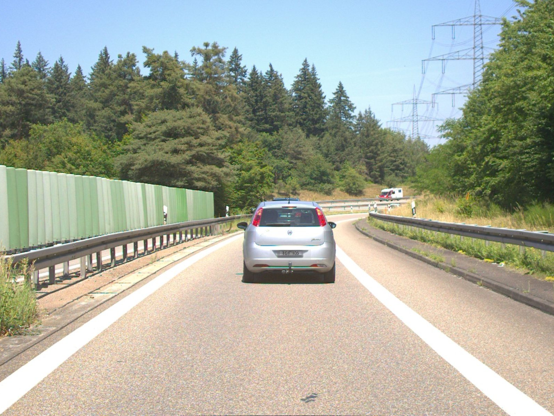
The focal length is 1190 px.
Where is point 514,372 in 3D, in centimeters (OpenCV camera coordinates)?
(209, 144, 1047)

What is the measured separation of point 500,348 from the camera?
1215 centimetres

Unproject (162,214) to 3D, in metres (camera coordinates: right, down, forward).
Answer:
(-3.20, 0.17, 33.10)

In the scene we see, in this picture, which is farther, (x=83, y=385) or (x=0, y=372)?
(x=0, y=372)

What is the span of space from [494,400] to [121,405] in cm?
278

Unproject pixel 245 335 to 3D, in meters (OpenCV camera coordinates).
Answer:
(-0.35, 1.40, 13.17)

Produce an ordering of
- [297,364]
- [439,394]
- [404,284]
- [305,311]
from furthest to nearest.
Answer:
[404,284]
[305,311]
[297,364]
[439,394]

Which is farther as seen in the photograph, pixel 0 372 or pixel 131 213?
pixel 131 213

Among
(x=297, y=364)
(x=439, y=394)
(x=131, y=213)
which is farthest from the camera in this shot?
(x=131, y=213)

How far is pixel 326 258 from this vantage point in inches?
785

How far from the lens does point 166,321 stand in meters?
14.5

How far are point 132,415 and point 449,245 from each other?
25662 mm

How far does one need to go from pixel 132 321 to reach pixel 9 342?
2.30 meters

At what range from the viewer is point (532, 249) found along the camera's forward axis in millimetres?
24026

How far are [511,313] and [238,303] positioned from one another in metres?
3.85

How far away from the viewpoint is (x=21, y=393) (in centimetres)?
938

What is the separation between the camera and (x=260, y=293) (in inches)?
750

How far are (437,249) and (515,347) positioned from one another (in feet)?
67.8

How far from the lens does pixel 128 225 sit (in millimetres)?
26813

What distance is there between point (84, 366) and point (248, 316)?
488 centimetres

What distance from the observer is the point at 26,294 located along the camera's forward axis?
42.0ft

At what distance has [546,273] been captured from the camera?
20.6 m

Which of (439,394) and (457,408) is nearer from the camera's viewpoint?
(457,408)
